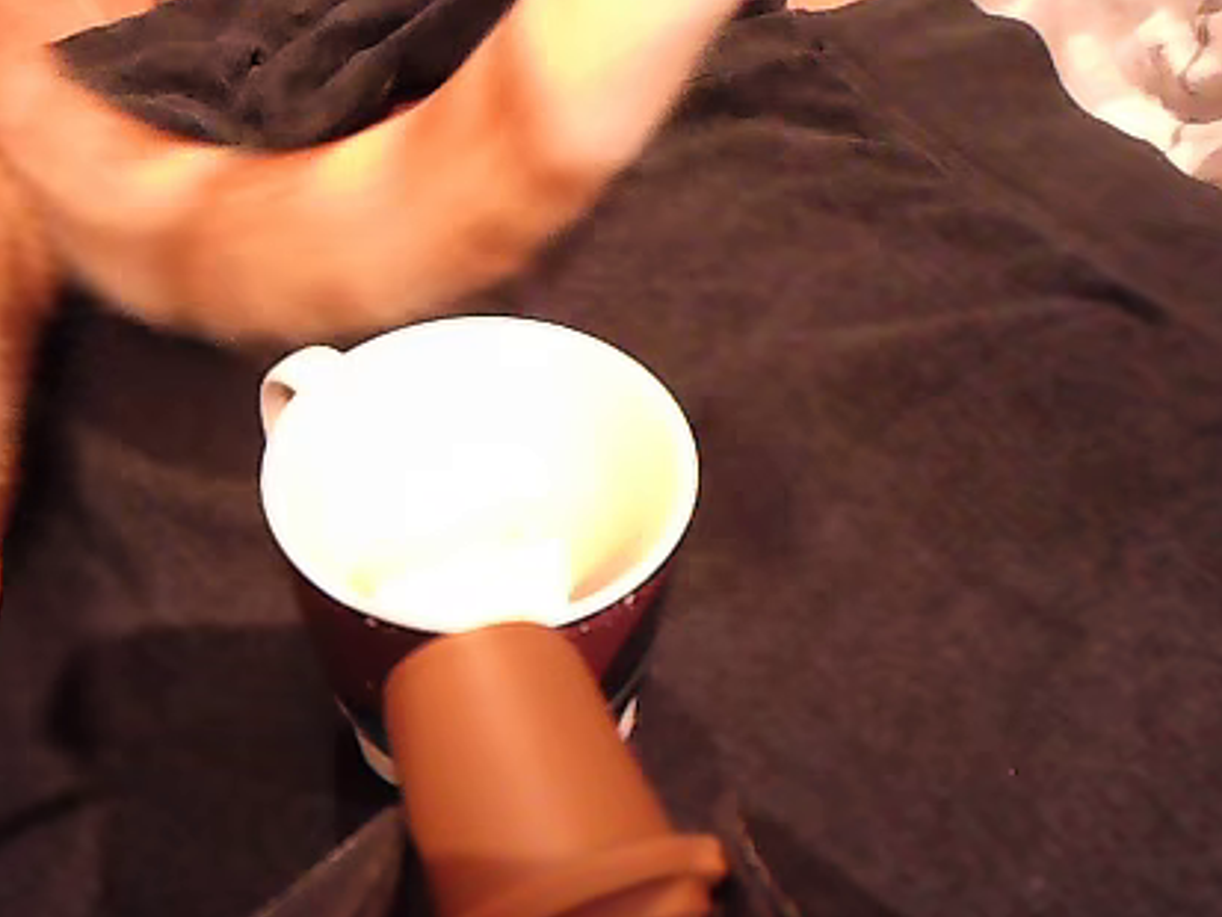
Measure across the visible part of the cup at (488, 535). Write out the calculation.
Real size ≈ 7.5 cm
Endpoints: (291, 574), (692, 496)
Size in pixels = √((692 - 291)² + (574 - 496)²) = 409 px
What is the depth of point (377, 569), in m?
0.28
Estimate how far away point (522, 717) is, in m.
0.12
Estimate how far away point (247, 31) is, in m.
0.47
